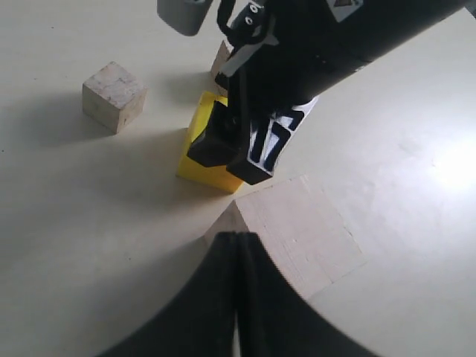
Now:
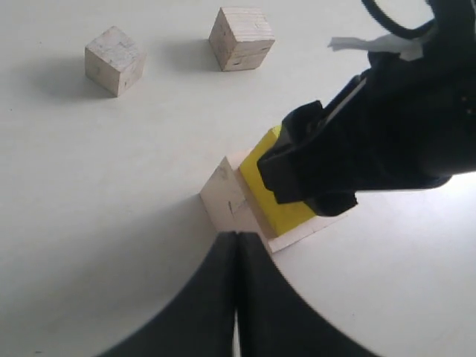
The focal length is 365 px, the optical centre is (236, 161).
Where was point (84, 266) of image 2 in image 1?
[78, 324]
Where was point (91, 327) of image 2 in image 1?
out of view
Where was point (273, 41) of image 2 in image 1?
hidden
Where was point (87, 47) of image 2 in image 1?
[85, 84]
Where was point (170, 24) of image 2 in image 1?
[171, 57]
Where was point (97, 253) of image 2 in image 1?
[93, 308]
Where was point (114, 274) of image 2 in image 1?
[111, 332]
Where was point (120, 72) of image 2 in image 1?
[119, 109]
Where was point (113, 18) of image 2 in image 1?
[112, 53]
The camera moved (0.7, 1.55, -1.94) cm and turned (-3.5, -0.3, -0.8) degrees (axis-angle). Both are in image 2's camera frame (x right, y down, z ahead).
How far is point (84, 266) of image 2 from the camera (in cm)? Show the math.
Match in image 1: (78, 324)
Lens distortion: small
With the camera's turn undone = (78, 324) rotated by (3.5, 0.3, 0.8) degrees = (82, 295)
Shift in y = 295 - 266 = 29 px
Pixels from centre = 295 - 161 = 134 px
Depth = (focal length · move down - pixels from centre · move ahead) / shift = (365 · 1.55 - 134 · (-1.94)) / 29 = (565.75 - (-259.96)) / 29 = 825.71 / 29 = 28.5 cm
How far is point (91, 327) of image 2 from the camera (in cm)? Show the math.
Match in image 1: out of view, so can't triangulate
Estimated depth ≈ 27.0 cm
